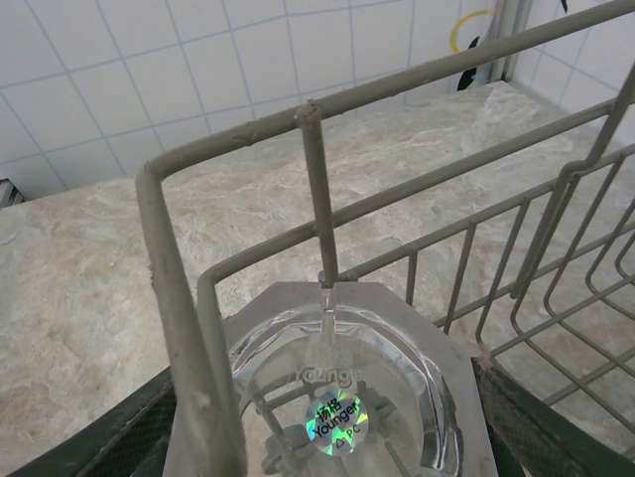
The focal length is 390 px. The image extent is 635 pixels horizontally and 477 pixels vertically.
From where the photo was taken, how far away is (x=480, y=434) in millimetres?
67

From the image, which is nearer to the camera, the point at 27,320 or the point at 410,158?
the point at 27,320

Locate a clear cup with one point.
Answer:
(332, 383)

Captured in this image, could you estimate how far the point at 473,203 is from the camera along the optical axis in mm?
401

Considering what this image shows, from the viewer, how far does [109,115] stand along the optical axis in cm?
49.7

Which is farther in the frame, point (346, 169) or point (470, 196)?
point (346, 169)

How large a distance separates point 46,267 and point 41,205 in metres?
0.121

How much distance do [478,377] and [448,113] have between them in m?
0.511

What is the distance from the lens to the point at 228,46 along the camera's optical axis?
485mm

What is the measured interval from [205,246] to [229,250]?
2.8cm

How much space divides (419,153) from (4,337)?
46.1 cm

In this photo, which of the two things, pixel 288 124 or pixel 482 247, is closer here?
pixel 288 124

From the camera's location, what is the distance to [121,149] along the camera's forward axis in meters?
0.533

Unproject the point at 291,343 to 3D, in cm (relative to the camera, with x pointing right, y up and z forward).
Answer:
(-0.8, -2.7, 10.0)

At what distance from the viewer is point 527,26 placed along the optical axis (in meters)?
0.554

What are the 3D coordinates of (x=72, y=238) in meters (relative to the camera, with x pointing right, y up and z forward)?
(-0.273, 0.000, 0.424)

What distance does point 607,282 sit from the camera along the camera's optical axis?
0.320 meters

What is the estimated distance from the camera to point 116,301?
35.5cm
